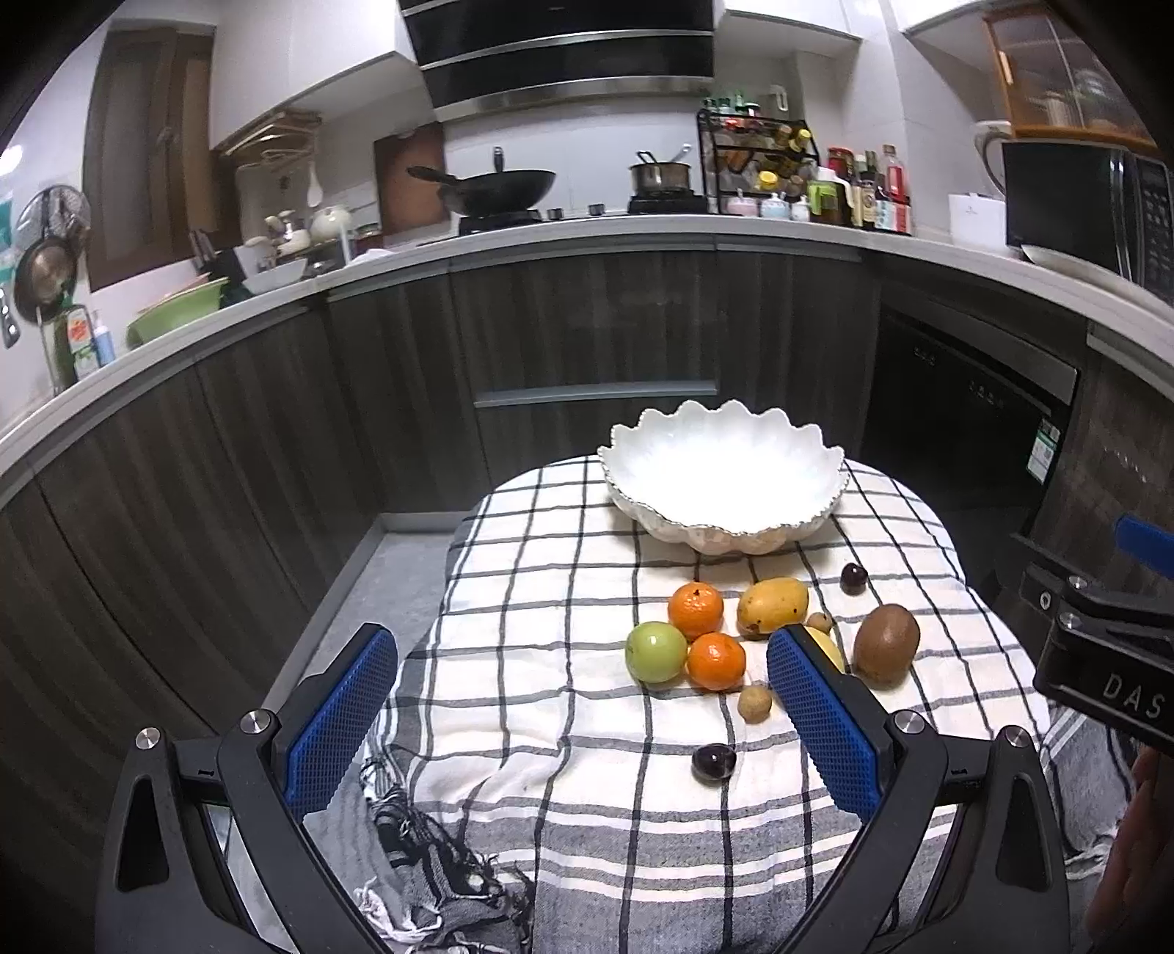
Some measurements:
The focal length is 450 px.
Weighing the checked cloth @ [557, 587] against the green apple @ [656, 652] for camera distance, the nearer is the green apple.
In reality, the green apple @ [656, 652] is 4.7cm wide.
